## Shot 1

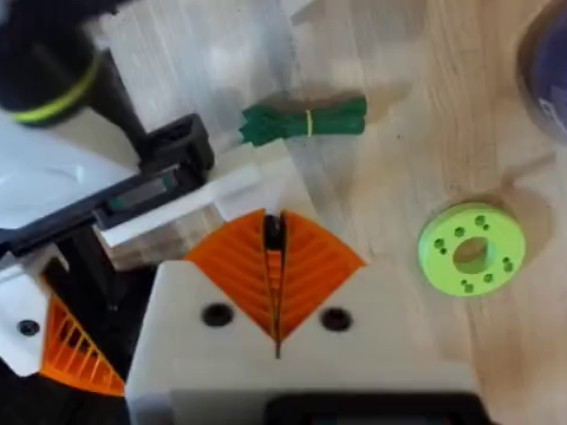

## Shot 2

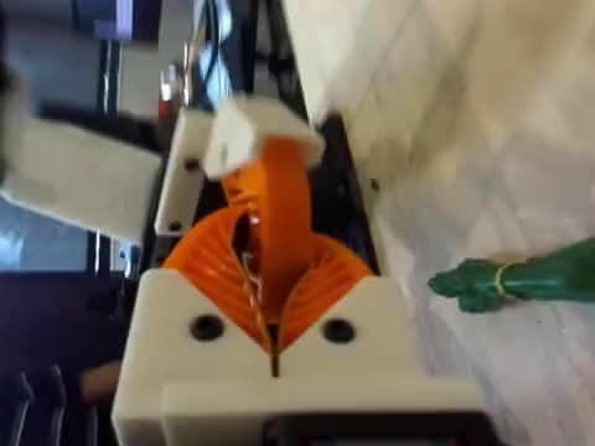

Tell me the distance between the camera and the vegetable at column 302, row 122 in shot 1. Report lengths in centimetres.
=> 33.0 cm or so.
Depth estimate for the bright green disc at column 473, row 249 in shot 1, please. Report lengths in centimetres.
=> About 40.5 cm.
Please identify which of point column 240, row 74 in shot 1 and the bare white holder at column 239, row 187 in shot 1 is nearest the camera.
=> The bare white holder at column 239, row 187 in shot 1, by the look of it.
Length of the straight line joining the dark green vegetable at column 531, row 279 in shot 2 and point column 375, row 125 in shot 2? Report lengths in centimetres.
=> Roughly 21.8 cm.
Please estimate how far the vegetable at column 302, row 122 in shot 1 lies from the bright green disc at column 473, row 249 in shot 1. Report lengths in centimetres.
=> Around 20.3 cm, point to point.
